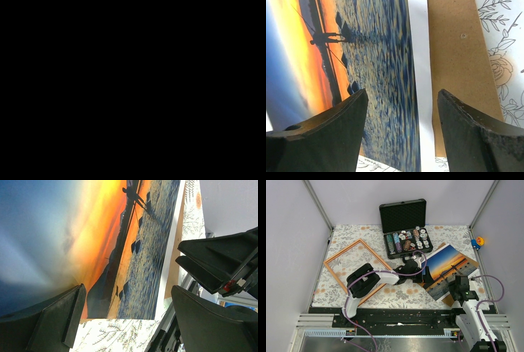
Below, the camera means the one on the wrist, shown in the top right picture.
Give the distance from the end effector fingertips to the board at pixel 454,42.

Approx. 0.056 m

